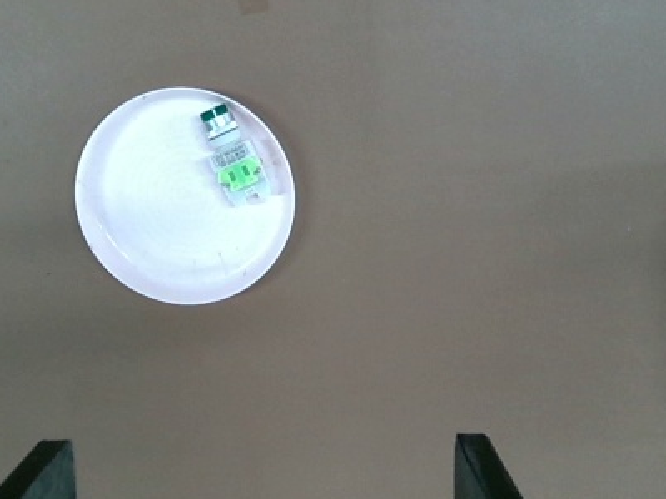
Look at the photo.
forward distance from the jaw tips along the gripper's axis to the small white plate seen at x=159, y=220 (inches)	15.7
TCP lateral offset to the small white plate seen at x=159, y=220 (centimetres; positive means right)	-12.1
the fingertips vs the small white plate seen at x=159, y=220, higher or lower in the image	lower
